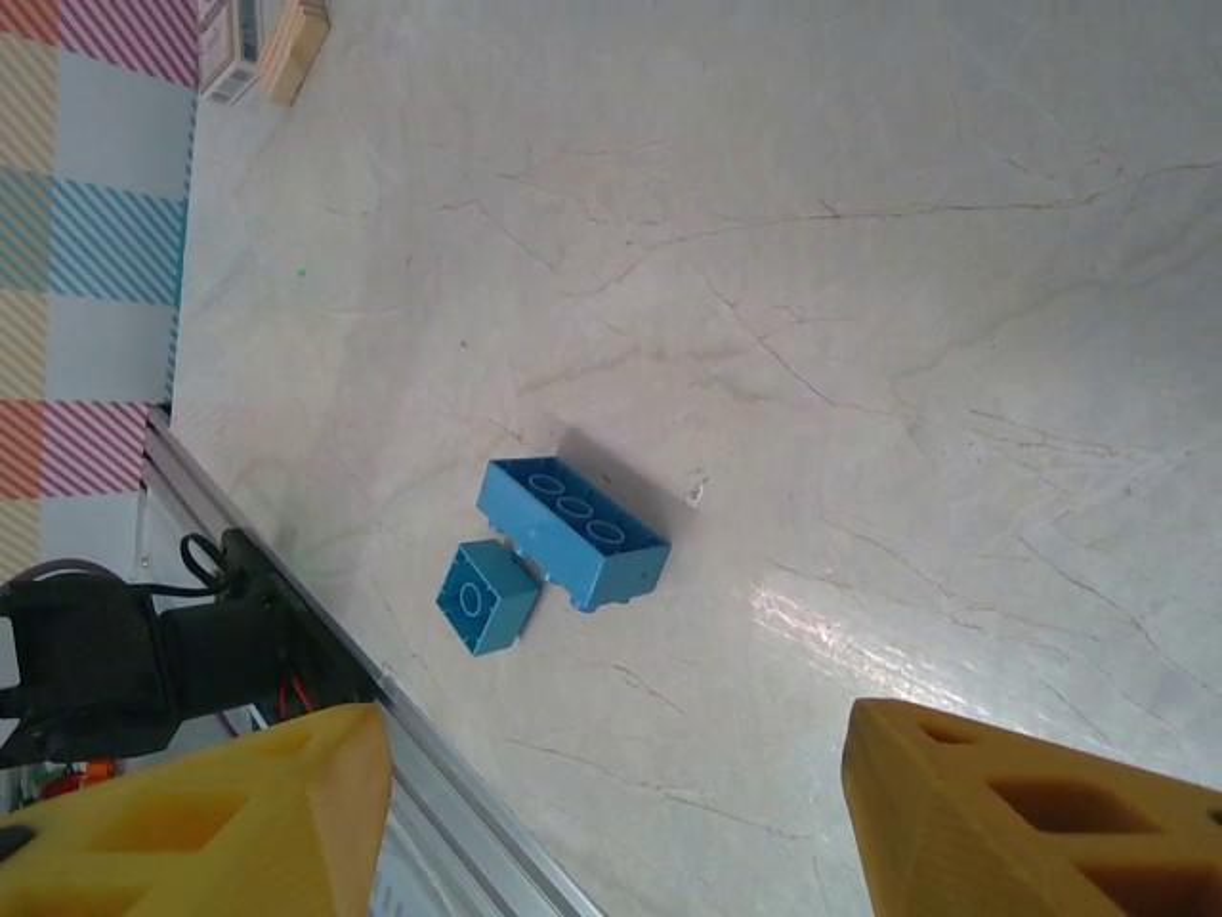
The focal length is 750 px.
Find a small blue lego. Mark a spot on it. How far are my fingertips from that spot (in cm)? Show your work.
Where the fingertips would meet: pixel (614, 744), depth: about 9.3 cm
Small blue lego: pixel (587, 545), depth: about 23.2 cm
Forward = object depth - fingertip depth = 23.2 - 9.3 = 13.9 cm
Right of the fingertips: about -0.6 cm
Down from the fingertips: about -0.9 cm
Total distance = sqrt(forward^2 + right^2 + down^2) = sqrt(13.9^2 + (-0.6)^2 + (-0.9)^2) = 13.9 cm
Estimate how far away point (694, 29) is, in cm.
23.4
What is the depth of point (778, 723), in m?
0.221
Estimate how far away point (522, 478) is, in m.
0.264
